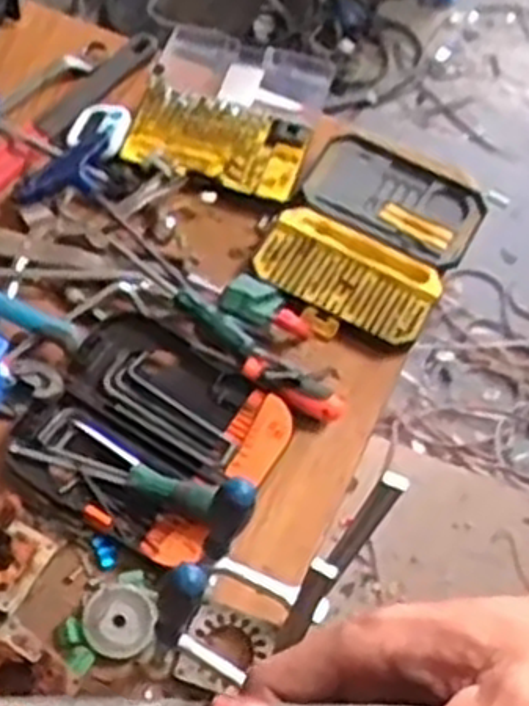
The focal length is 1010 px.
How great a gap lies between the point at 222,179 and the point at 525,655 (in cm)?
90.4

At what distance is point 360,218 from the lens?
1.128 m

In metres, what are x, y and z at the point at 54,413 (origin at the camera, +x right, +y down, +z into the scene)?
(-0.194, 0.056, 0.929)

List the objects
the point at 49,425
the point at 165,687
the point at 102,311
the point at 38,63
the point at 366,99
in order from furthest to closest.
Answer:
the point at 366,99 > the point at 38,63 > the point at 102,311 > the point at 49,425 > the point at 165,687

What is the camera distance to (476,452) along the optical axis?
6.368 ft

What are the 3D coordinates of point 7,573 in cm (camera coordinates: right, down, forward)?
(-21.2, 18.1, 81.2)

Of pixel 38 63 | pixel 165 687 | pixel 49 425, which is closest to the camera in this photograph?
pixel 165 687

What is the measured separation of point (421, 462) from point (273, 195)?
0.848 metres

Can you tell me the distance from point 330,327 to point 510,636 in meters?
0.761

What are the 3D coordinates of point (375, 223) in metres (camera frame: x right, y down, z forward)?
(0.119, -0.137, 1.130)

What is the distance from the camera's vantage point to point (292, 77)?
127.6 centimetres

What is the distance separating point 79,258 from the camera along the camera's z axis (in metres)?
1.055

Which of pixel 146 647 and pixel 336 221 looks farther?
pixel 336 221

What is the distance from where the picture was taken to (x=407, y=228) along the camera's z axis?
114.2 centimetres

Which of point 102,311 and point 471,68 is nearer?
point 102,311

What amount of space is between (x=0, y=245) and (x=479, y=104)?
1.834m

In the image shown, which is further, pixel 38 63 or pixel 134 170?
pixel 38 63

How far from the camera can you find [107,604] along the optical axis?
2.753ft

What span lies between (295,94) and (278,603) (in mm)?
659

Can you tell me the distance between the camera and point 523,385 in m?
2.045

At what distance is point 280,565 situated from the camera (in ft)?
3.058

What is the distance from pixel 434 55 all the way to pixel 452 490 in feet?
4.367

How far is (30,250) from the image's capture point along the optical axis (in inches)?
41.54
